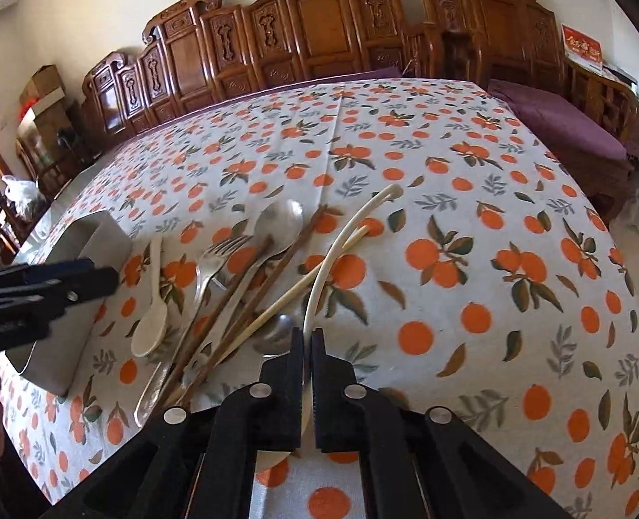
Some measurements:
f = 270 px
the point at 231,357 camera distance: 15.8cm
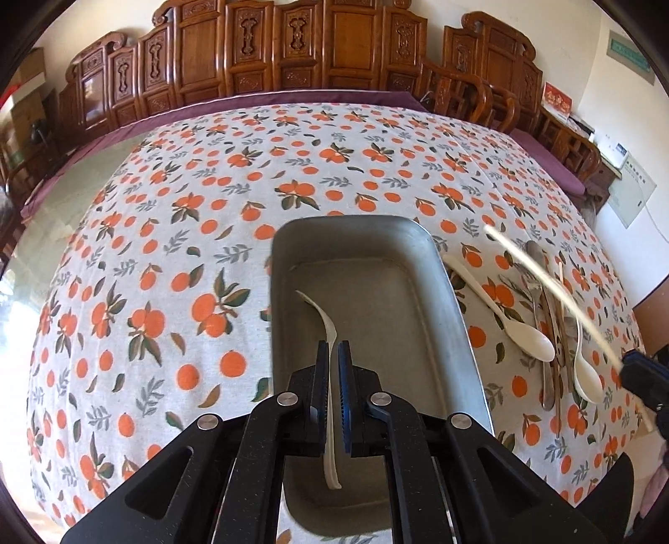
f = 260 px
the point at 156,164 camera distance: 33.7cm
